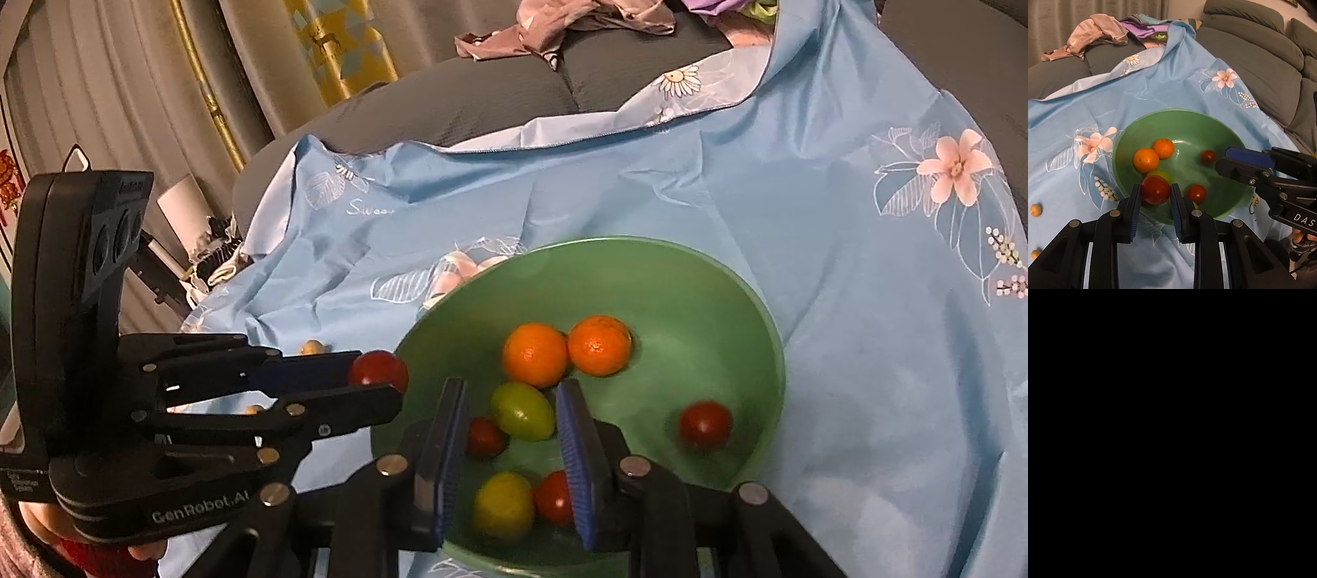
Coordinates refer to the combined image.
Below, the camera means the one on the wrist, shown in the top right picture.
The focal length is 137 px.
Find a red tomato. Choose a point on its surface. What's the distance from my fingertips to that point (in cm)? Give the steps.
Where the fingertips would meet: pixel (1156, 188), depth ≈ 13.1 cm
Red tomato: pixel (1155, 191), depth ≈ 11.0 cm
Forward = object depth − fingertip depth = 11.0 − 13.1 = -2.1 cm
Right of the fingertips ≈ -0.1 cm
Down from the fingertips ≈ -0.2 cm
Distance = √(forward² + right² + down²) = √((-2.1)² + (-0.1)² + (-0.2)²) = 2.1 cm
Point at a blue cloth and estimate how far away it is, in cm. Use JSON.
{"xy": [1069, 124], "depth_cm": 33.3}
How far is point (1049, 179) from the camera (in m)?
0.22
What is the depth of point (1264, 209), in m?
0.20
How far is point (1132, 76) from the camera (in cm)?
47.1
